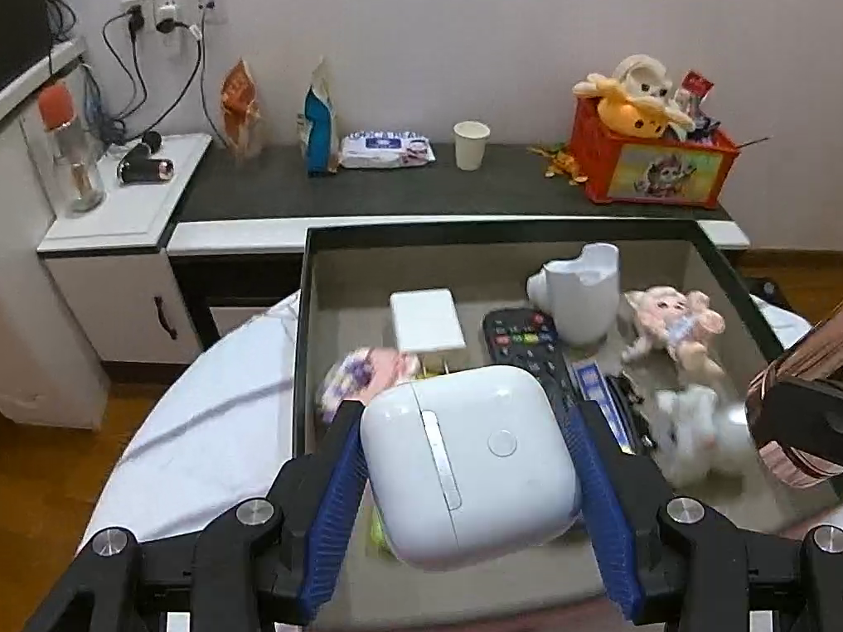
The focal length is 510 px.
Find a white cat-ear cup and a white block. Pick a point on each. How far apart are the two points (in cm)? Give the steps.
White cat-ear cup: at (581, 293), depth ~ 30.2 cm
White block: at (428, 318), depth ~ 30.3 cm
Offset across the image ~ 9.3 cm
Depth offset = 30.3 - 30.2 = 0.1 cm
Distance = sqrt(offset across the image**2 + depth offset**2) = sqrt(9.3**2 + 0.1**2) = 9.3 cm
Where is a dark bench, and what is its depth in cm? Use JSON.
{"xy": [444, 190], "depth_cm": 100.7}
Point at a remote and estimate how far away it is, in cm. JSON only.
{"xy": [527, 347], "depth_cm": 31.0}
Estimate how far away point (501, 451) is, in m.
0.095
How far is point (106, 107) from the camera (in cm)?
93.5
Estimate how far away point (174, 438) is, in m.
0.253
